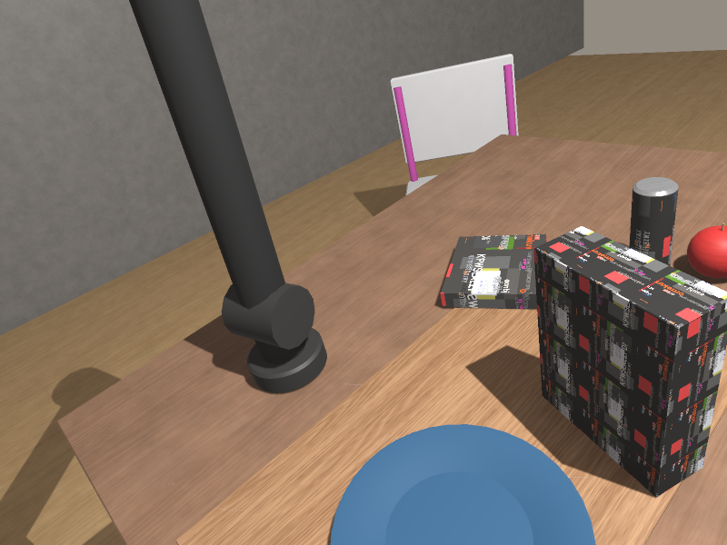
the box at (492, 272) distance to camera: 77.3 cm.
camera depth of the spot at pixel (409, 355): 70.4 cm.
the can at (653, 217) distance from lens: 67.8 cm.
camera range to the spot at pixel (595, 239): 47.8 cm.
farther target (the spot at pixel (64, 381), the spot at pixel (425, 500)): The spot at pixel (64, 381).
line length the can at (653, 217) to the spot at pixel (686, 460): 33.7 cm.
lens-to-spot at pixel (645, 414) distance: 43.6 cm.
